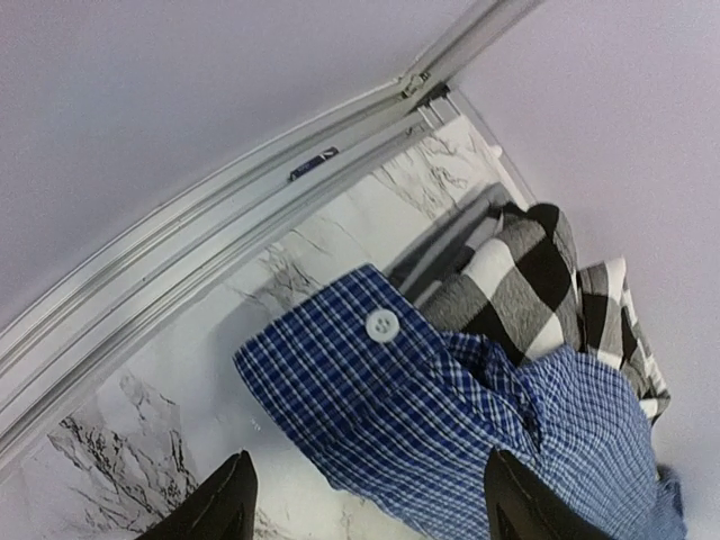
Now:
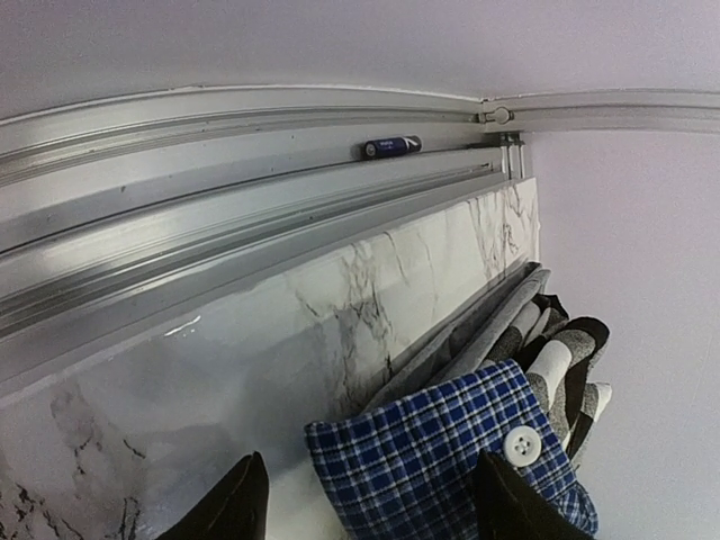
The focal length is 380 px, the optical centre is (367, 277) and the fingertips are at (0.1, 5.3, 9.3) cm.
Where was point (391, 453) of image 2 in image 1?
[276, 356]
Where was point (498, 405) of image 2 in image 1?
[354, 301]
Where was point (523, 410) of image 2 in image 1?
[378, 298]
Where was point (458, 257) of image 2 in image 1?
[380, 217]
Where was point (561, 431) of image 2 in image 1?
[539, 315]
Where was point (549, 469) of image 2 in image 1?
[411, 339]
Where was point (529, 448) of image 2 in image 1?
[389, 326]
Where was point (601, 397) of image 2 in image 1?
[611, 272]
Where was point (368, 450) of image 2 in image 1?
[261, 358]
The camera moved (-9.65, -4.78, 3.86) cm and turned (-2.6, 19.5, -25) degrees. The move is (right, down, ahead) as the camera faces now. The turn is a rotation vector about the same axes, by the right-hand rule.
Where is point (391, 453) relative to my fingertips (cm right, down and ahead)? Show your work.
In image 1: (276, 356)
Lens distortion: small
Without the rotation = (276, 356) rotated by (2.6, -19.5, 25) degrees = (99, 266)
Disparity in x = 99 - 391 = -292 px
Pixels from centre = 99 - 367 = -268 px
Depth = (focal length · move right - pixels from centre · move ahead) / disparity = (380 · (-9.65) - (-268) · 3.86) / (-292) = (-3667 - (-1034.48)) / (-292) = -2632.52 / (-292) = 9.0 cm
Right of the camera ≈ 0.6 cm
Down from the camera ≈ 4.5 cm
From the fingertips = (right, down, depth) - fingertips = (0.6, 4.5, 9.0) - (0.1, 5.3, 9.3) = (0.5, -0.8, -0.3) cm
Between the fingers? yes
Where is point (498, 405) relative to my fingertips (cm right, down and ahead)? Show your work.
In image 1: (354, 301)
Lens distortion: large, but it mostly cancels out here
Without the rotation = (354, 301) rotated by (2.6, -19.5, 25) degrees = (216, 248)
Disparity in x = 216 - 498 = -282 px
Pixels from centre = 216 - 367 = -151 px
Depth = (focal length · move right - pixels from centre · move ahead) / disparity = (380 · (-9.65) - (-151) · 3.86) / (-282) = (-3667 - (-582.86)) / (-282) = -3084.14 / (-282) = 10.9 cm
Right of the camera ≈ 4.1 cm
Down from the camera ≈ 4.0 cm
From the fingertips = (right, down, depth) - fingertips = (4.1, 4.0, 10.9) - (0.1, 5.3, 9.3) = (4.0, -1.3, 1.6) cm
Between the fingers? no
